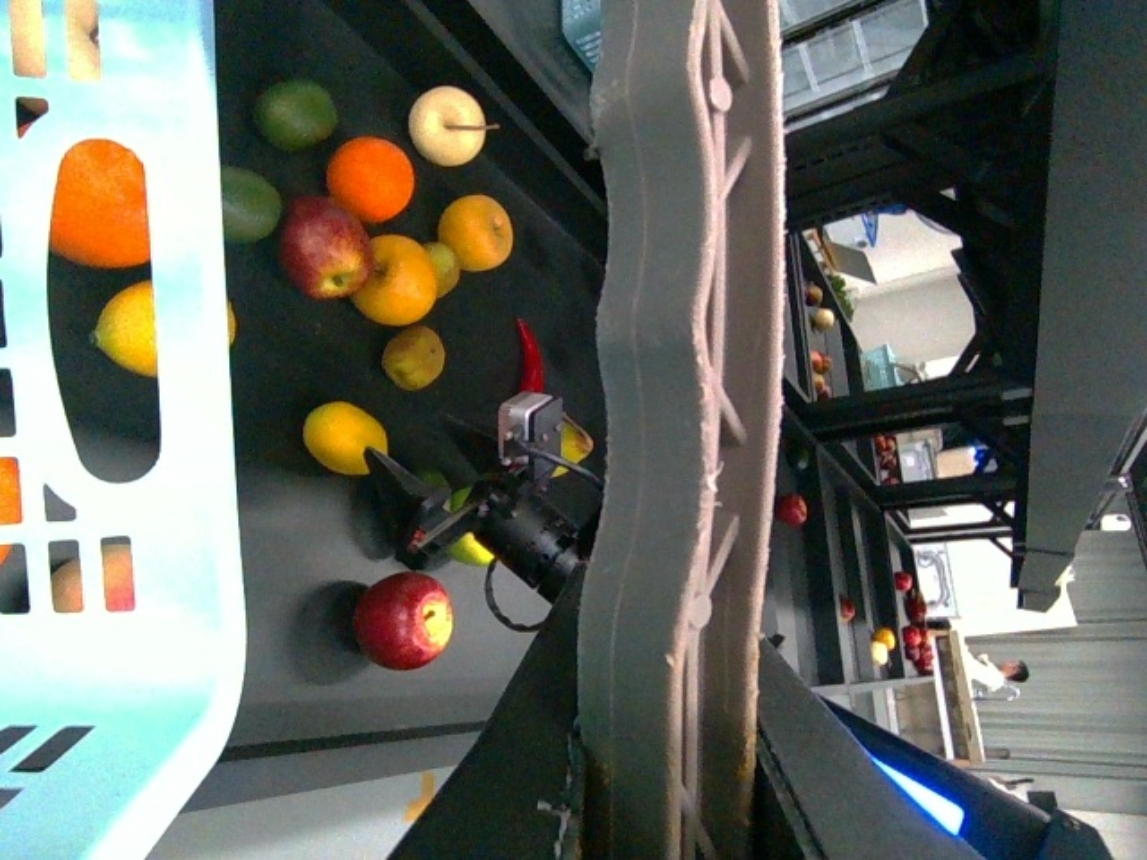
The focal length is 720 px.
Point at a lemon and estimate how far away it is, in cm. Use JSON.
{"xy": [344, 436], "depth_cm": 57.9}
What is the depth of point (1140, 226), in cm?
44.0
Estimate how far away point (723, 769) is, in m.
0.071
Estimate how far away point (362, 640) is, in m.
0.580
